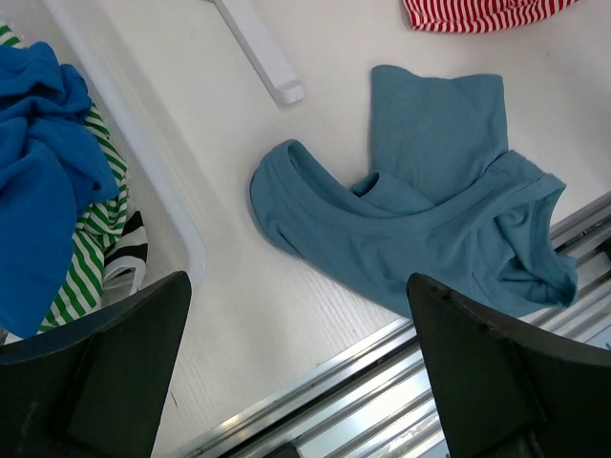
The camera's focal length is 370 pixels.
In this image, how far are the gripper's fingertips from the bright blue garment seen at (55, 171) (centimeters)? 19.6
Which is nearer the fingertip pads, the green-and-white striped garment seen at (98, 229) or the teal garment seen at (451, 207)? green-and-white striped garment
